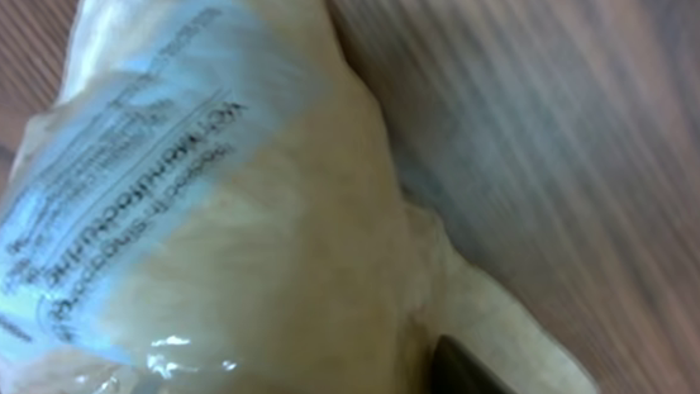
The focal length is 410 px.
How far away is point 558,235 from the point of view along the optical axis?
121 mm

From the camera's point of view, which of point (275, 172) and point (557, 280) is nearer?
point (275, 172)

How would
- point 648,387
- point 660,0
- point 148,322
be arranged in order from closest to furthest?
point 148,322 < point 660,0 < point 648,387

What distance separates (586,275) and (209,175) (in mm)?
111

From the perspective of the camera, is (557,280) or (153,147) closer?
(153,147)

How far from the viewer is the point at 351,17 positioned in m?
0.12

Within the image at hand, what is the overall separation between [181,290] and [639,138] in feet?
0.40

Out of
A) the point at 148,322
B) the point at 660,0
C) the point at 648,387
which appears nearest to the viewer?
the point at 148,322

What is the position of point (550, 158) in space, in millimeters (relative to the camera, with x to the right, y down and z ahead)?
(57, -11, 117)

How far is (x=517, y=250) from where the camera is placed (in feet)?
0.40

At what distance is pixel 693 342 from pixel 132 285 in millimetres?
154

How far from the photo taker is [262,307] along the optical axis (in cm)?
7.2

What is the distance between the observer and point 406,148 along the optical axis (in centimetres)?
12.0

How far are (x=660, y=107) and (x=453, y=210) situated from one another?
0.06 m

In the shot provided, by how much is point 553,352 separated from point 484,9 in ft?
0.34

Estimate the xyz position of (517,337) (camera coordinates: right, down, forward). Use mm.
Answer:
(52, 44, 127)

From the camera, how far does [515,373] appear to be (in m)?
0.13

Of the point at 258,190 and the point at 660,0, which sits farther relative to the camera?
the point at 660,0

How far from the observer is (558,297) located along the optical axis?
12.4 centimetres

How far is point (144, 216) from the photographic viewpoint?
7.7 centimetres

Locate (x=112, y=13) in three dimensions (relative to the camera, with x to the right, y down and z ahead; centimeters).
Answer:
(-6.7, -5.2, 11.5)

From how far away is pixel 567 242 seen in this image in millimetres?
121
